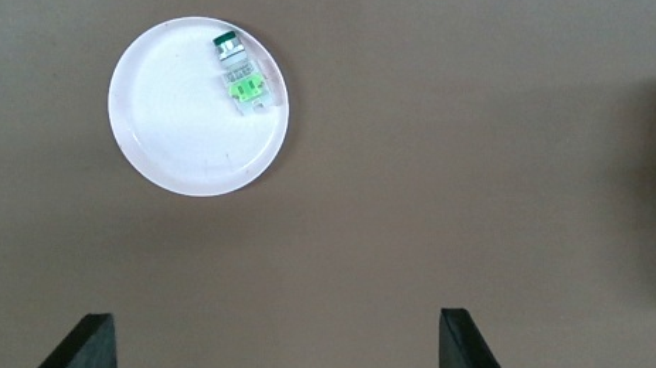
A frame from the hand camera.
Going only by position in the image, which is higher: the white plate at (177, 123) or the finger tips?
The white plate at (177, 123).

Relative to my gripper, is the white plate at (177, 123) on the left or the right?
Left.

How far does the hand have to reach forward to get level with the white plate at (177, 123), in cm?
Roughly 41.5 cm.

